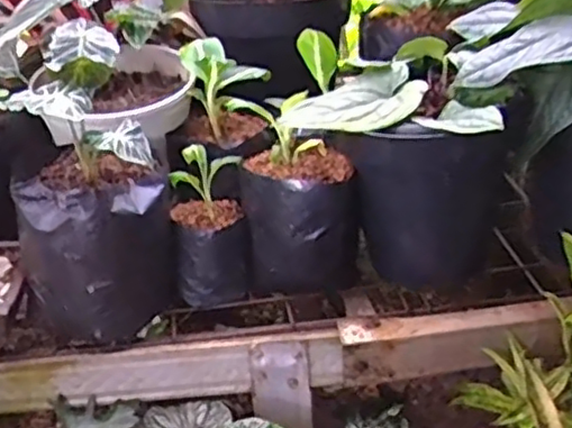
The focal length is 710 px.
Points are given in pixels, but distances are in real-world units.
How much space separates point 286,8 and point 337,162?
0.415 m

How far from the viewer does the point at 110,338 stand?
0.849 m

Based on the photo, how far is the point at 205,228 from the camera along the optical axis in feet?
2.965

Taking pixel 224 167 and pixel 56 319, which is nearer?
pixel 56 319

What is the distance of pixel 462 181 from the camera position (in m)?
0.882

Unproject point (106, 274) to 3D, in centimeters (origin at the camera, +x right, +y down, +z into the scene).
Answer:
(-21.3, 7.2, 82.6)

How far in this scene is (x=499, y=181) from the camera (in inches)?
40.15

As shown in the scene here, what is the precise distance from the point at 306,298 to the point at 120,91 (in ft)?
1.355

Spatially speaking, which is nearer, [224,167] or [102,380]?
[102,380]

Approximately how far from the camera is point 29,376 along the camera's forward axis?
0.862 m

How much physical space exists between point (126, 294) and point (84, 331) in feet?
0.224

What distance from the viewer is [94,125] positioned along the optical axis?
0.884m

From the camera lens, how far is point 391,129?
829mm

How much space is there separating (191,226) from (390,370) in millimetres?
314

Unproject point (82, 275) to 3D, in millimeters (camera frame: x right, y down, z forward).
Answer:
(-240, 73, 822)

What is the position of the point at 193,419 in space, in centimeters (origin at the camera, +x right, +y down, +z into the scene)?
(-11.7, 26.0, 88.4)

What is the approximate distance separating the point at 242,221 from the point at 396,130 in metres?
0.228

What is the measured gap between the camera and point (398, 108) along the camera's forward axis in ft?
2.823

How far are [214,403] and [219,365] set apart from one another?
5.2 centimetres

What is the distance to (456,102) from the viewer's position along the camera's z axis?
857 millimetres
